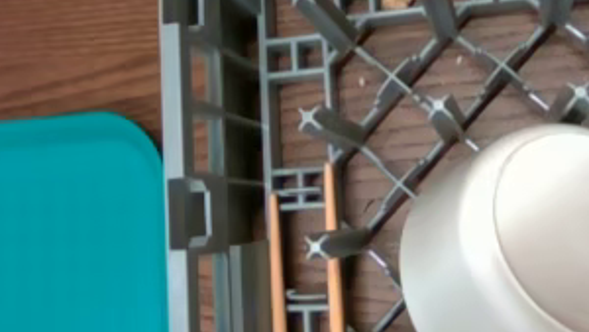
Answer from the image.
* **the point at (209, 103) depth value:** 296 millimetres
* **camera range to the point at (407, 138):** 333 millimetres
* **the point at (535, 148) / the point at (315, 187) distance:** 133 millimetres
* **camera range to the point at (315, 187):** 336 millimetres
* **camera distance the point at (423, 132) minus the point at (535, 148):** 102 millimetres
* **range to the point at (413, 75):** 329 millimetres
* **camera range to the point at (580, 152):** 230 millimetres
